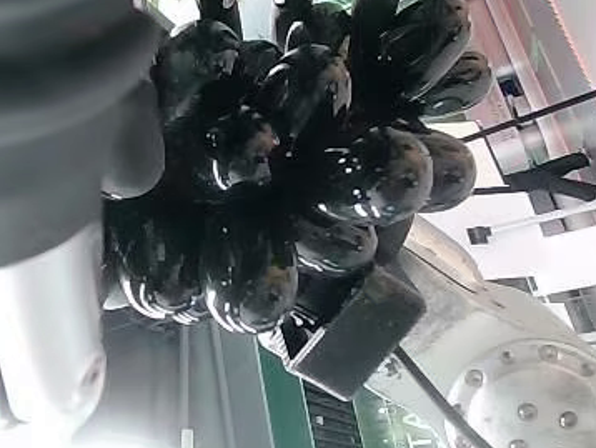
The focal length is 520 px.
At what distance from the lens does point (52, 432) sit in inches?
3.86

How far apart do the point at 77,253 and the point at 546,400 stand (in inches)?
8.34

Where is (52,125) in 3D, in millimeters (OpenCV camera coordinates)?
(-29, -12, 58)

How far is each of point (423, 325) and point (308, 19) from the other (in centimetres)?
13.3

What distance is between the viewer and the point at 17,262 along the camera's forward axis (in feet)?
0.231

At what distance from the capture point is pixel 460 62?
0.527 ft

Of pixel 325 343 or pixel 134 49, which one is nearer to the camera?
pixel 134 49

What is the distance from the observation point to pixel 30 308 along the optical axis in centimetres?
7.8

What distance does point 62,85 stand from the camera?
0.056 m

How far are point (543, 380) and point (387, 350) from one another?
0.082 m

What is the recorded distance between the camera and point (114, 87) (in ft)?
0.201

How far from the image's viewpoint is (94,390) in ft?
0.329

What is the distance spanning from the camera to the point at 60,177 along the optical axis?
0.065 m

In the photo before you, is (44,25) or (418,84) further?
(418,84)

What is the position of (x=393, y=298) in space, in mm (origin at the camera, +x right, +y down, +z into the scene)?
(30, 24, 180)

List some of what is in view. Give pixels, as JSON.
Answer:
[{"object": "grapes", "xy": [295, 160]}]

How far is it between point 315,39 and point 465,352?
0.480 ft
